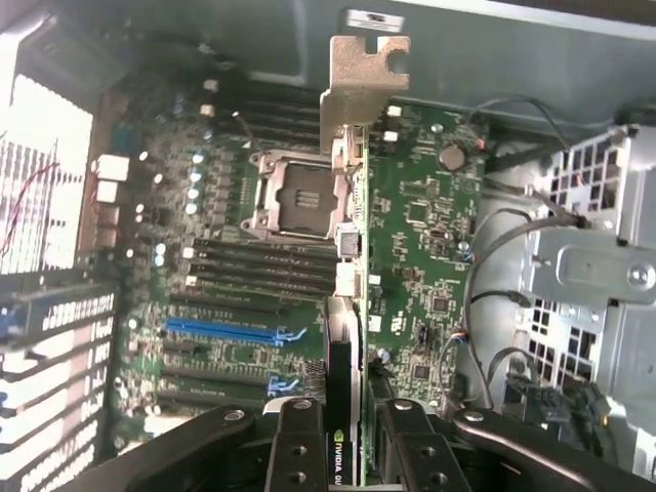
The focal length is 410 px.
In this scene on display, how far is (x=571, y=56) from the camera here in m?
0.222

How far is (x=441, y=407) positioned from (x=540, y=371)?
0.085 m

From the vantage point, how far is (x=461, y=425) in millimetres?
96

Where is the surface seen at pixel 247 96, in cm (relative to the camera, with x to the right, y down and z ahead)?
(-6.5, -12.6, 33.0)

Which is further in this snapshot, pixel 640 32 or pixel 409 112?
pixel 409 112

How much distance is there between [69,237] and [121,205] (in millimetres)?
48

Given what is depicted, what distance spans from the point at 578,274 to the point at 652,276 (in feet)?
0.161

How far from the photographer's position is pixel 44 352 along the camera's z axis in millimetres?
245

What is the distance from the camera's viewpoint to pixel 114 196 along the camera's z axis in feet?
1.000

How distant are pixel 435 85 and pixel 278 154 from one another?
132 millimetres

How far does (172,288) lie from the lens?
13.12 inches

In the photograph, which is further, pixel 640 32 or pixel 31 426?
pixel 31 426

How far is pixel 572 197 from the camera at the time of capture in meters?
0.315

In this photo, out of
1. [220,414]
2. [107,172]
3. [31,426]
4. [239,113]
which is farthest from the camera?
[239,113]

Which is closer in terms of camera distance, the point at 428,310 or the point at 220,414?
the point at 220,414

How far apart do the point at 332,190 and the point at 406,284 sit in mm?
99

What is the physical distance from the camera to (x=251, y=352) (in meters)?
0.335

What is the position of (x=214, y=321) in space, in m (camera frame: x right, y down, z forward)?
(-0.093, 0.058, 0.332)

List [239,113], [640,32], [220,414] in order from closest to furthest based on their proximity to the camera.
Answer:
[220,414] < [640,32] < [239,113]

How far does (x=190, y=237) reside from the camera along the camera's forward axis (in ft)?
1.092

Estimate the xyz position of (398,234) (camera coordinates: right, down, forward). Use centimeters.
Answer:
(5.9, -1.4, 33.6)

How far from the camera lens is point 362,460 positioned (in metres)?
0.128

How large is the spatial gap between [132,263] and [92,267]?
0.031 meters
